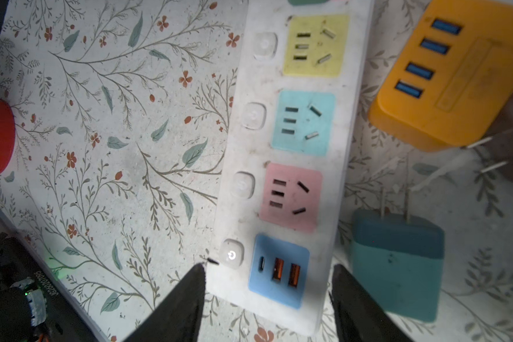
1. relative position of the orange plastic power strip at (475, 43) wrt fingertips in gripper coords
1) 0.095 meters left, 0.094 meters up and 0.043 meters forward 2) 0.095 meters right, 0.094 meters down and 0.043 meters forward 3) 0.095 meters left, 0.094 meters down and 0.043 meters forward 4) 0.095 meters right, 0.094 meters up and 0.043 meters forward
4)
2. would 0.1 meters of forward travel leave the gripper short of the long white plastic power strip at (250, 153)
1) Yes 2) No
2)
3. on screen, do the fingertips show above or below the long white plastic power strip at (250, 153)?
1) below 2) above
1)
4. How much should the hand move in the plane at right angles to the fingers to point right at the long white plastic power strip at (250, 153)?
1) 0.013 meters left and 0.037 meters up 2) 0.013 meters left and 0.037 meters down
1)
